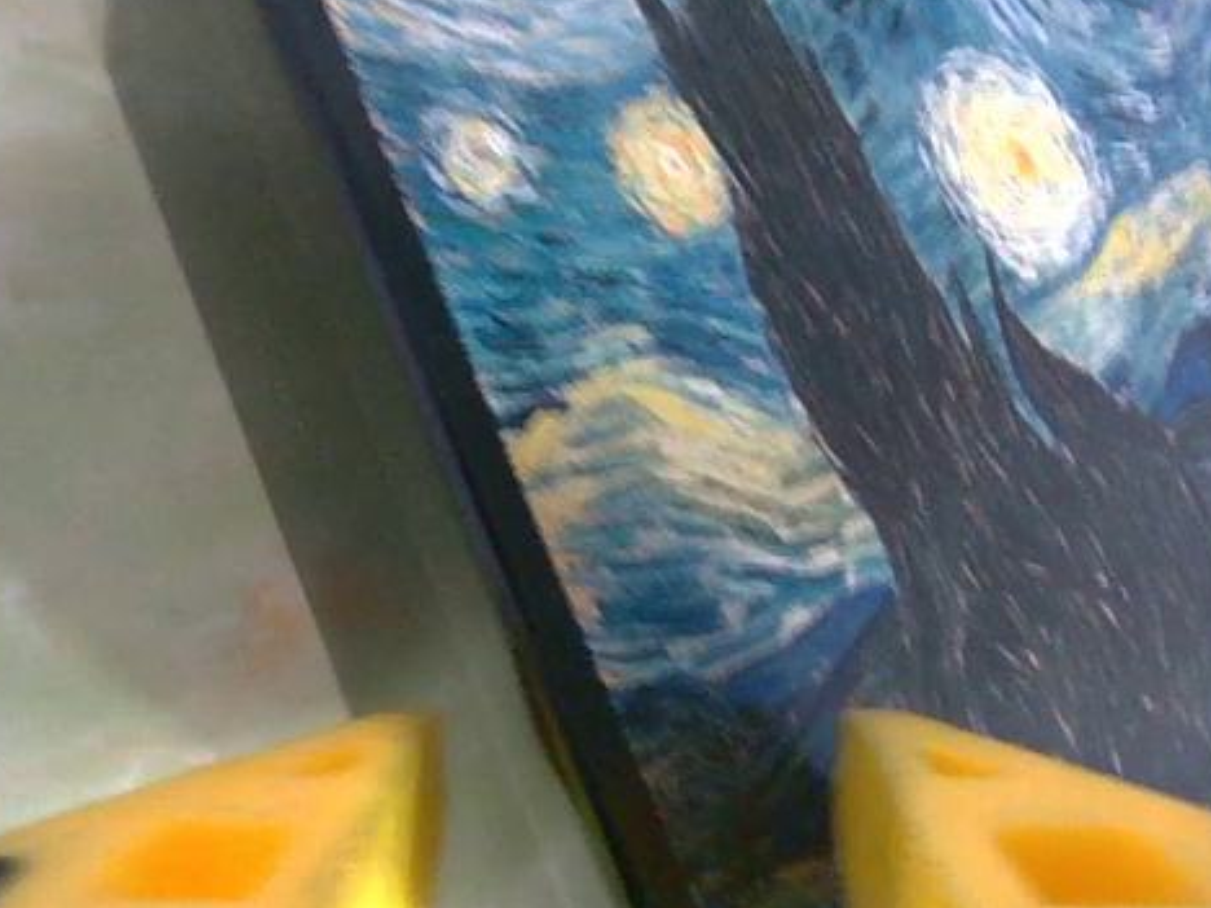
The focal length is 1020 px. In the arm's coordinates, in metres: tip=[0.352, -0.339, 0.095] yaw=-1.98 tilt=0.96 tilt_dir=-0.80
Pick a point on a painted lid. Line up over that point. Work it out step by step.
Painted lid: at (912, 278)
Going straight down, the gripper lands at: (637, 697)
Gap right in the image ≈ 0.029 m
Gap up in the image ≈ 0.045 m
Image right, in the arm's axes = (cos(yaw), sin(yaw)) = (cos(-1.98), sin(-1.98)) = (-0.398, -0.917)
Image up, in the arm's axes = (-sin(yaw), cos(yaw)) = (0.917, -0.398)
Move = gap right × image right + gap up × image up = 0.029 × (-0.398, -0.917) + 0.045 × (0.917, -0.398) = (0.030, -0.045) m
Goal = tip + move = (0.352, -0.339) + (0.030, -0.045) = (0.382, -0.384) m
Distance to move = √(0.030² + (-0.045)²) = 0.054 m
Lined up already (within 0.02 m)? 0.054 ≥ 0.02, so no
